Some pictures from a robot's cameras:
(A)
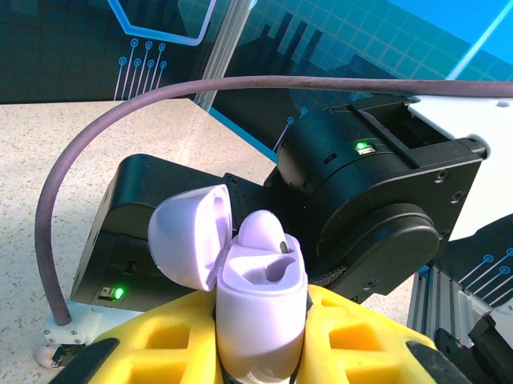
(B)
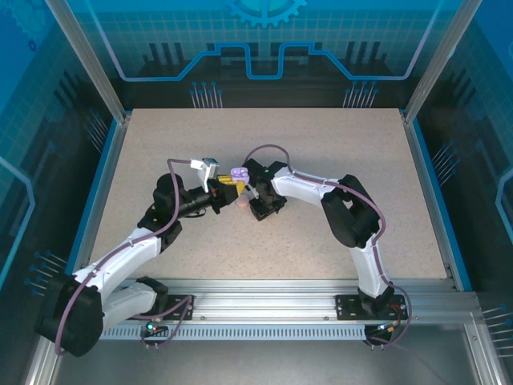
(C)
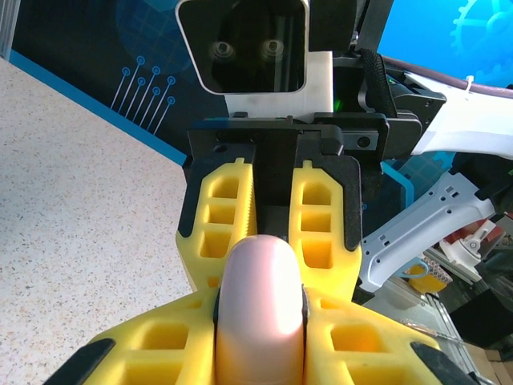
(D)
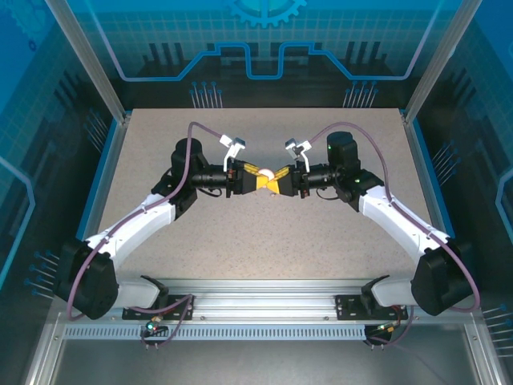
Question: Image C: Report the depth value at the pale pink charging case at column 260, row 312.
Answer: 6.6 cm

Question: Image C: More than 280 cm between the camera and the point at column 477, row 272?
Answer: no

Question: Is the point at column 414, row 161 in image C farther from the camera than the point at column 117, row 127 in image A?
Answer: yes

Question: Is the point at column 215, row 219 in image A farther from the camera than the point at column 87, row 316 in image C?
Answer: no

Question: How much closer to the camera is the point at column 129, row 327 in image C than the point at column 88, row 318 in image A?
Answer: 11.7 cm

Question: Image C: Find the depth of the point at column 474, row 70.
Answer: 55.1 cm

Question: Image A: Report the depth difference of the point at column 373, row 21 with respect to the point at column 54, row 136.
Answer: 16.2 cm

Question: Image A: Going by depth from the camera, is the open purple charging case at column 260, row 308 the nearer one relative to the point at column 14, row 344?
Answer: yes

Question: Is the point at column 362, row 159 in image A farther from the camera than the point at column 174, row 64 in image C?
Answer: no

